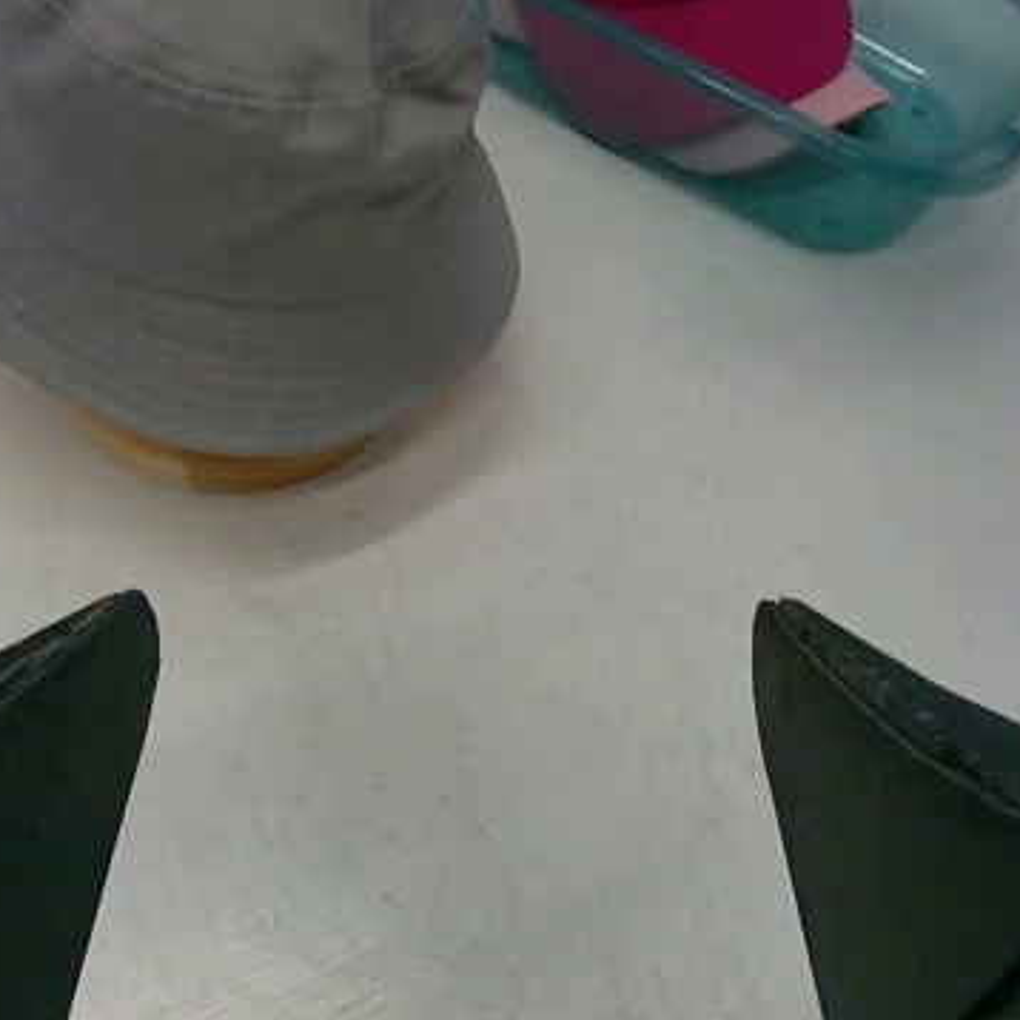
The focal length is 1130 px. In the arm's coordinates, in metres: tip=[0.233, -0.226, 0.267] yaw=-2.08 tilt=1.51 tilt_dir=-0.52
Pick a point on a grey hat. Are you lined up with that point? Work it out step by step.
Grey hat: pixel (143, 118)
Where the gripper would land if lowered straight down: (371, 1002)
Offset right in the picture ~ -0.081 m
Offset up in the picture ~ 0.171 m
Picture right, in the arm's axes = (cos(yaw), sin(yaw)) = (cos(-2.08), sin(-2.08)) = (-0.487, -0.873)
Picture up, in the arm's axes = (-sin(yaw), cos(yaw)) = (0.873, -0.487)
Move = offset right * picture right + offset up * picture up = -0.081 * (-0.487, -0.873) + 0.171 * (0.873, -0.487) = (0.189, -0.013) m
New position = tip + move = (0.233, -0.226) + (0.189, -0.013) = (0.422, -0.239) m
Distance to move = sqrt(0.189**2 + (-0.013)**2) = 0.189 m
Lined up (within 0.02 m)? 0.189 >= 0.02, so no
